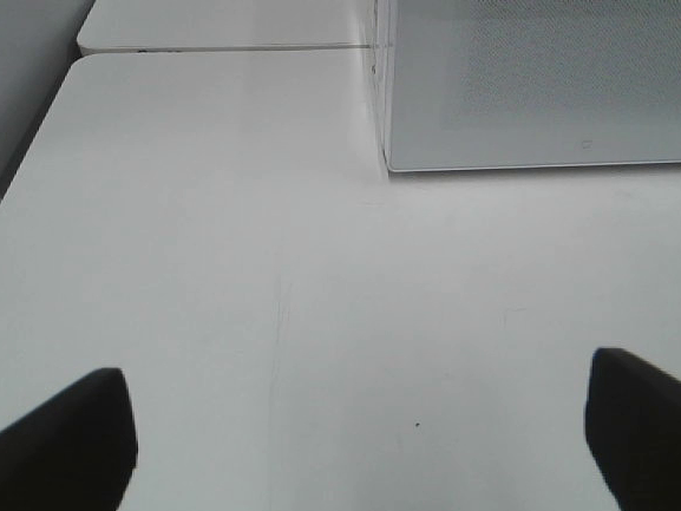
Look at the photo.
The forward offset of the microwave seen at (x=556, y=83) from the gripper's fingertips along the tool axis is 0.390 metres.
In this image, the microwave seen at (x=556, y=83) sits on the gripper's right.
